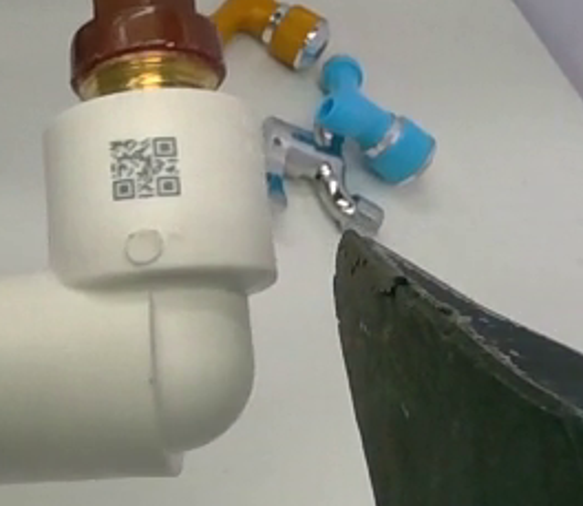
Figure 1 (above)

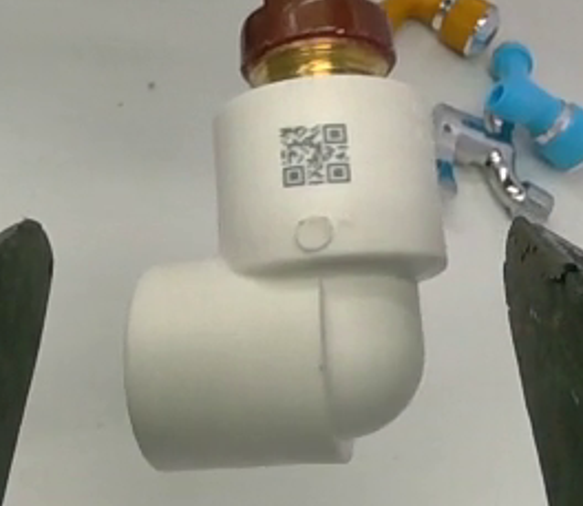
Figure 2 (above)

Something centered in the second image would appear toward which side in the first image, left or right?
Left
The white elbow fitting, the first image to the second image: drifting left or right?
Right
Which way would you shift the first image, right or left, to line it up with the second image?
Right
